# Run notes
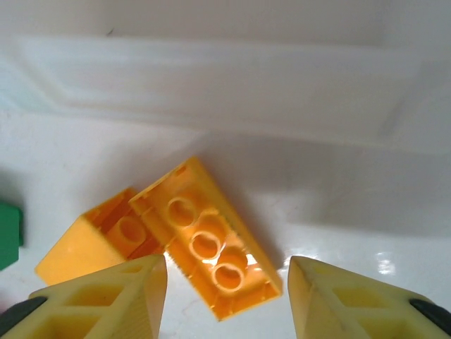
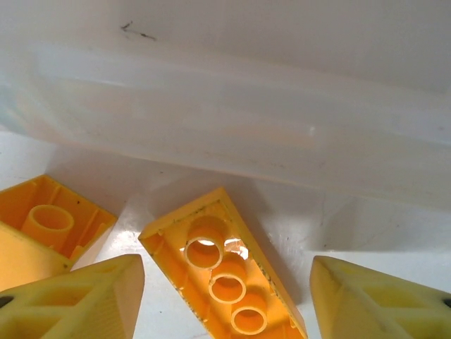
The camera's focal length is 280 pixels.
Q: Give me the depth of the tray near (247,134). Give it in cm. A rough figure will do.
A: 9 centimeters
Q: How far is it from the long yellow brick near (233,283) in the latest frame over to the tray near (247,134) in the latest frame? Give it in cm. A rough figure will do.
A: 5 centimeters
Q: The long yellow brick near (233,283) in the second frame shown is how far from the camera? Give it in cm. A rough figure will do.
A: 10 centimeters
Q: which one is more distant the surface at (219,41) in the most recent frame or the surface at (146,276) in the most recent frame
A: the surface at (146,276) in the most recent frame
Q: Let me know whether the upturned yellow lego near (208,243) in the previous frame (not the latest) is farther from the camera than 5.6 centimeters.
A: yes
